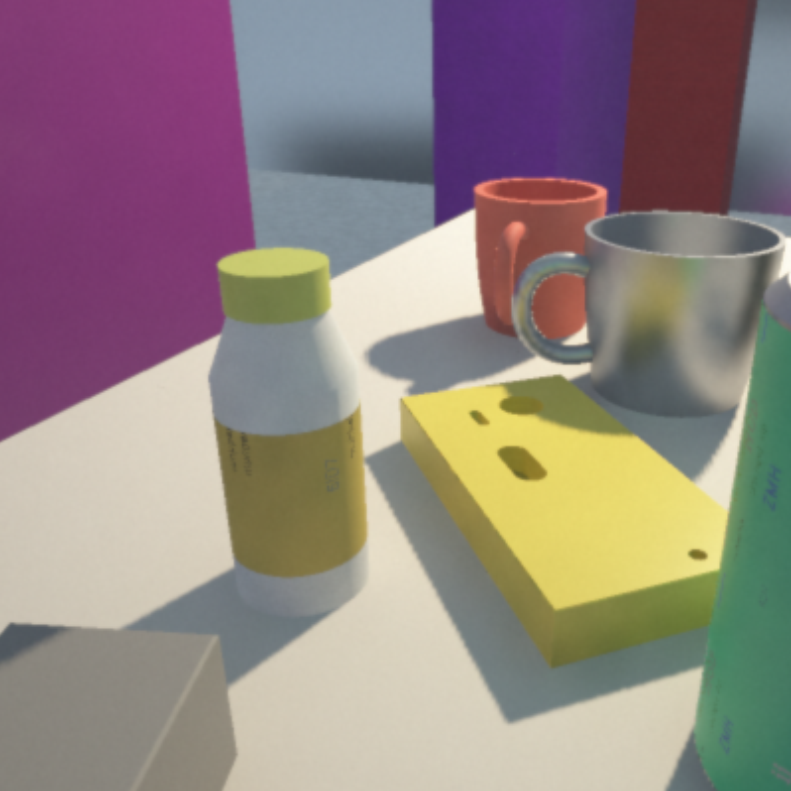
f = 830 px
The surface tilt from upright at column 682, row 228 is 2 degrees.
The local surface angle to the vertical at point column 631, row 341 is 7 degrees.
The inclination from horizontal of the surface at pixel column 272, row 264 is 0 degrees.
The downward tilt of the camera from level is 24 degrees.
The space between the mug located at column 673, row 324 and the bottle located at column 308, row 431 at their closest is 6 inches.
